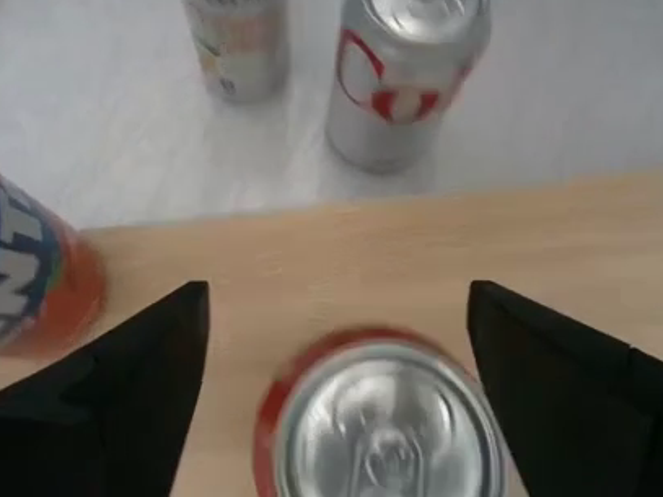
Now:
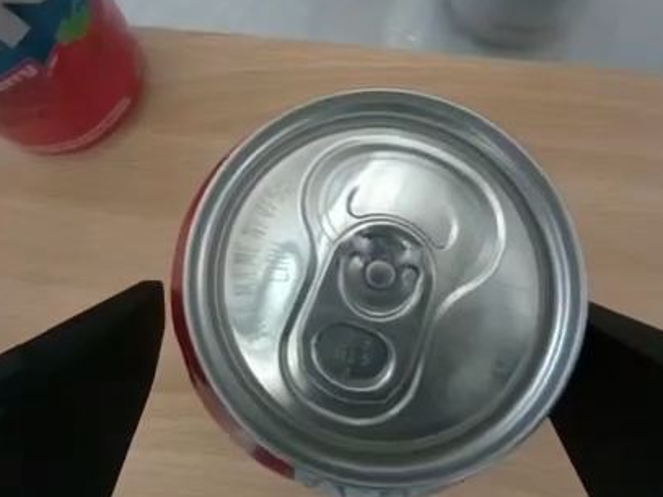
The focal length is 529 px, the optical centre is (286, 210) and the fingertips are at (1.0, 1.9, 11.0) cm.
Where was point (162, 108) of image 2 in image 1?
[123, 294]
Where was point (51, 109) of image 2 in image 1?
[46, 332]
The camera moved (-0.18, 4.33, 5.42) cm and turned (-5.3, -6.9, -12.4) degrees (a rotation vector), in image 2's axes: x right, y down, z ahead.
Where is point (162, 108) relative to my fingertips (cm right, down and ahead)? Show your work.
Same point in image 1: (123, 294)
Lens distortion: small
With the camera's turn undone = (123, 294) rotated by (5.3, 6.9, 12.4) degrees = (183, 214)
Parallax in y = 214 - 108 = 106 px
Pixels from centre = 214 - 210 = 4 px
Depth = (focal length × move down - pixels from centre × move ahead) / parallax = (529 × 4.33 - 4 × 5.42) / 106 = (2290.57 - 21.68) / 106 = 2268.89 / 106 = 21.4 cm
Right of the camera = (x - centre x) × depth / focal length = (162 - 286) × 21.4 / 529 = -5.0 cm
Down from the camera = (y - centre y) × depth / focal length = (108 - 210) × 21.4 / 529 = -4.1 cm
Offset = (right, down, depth) - fingertips = (-5.0, -4.1, 21.4) - (1.0, 1.9, 11.0) = (-6.0, -6.0, 10.4) cm
Between the fingers? no
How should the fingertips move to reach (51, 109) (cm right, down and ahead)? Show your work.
Same point in image 1: (46, 332)
Lens distortion: small
With the camera's turn undone = (46, 332) rotated by (5.3, 6.9, 12.4) degrees = (107, 233)
Parallax in y = 233 - 109 = 124 px
Pixels from centre = 233 - 210 = 23 px
Depth = (focal length × move down - pixels from centre × move ahead) / parallax = (529 × 4.33 - 23 × 5.42) / 124 = (2290.57 - 124.66) / 124 = 2165.91 / 124 = 17.5 cm
Right of the camera = (x - centre x) × depth / focal length = (51 - 286) × 17.5 / 529 = -7.8 cm
Down from the camera = (y - centre y) × depth / focal length = (109 - 210) × 17.5 / 529 = -3.3 cm
Offset = (right, down, depth) - fingertips = (-7.8, -3.3, 17.5) - (1.0, 1.9, 11.0) = (-8.8, -5.2, 6.5) cm
Between the fingers? no
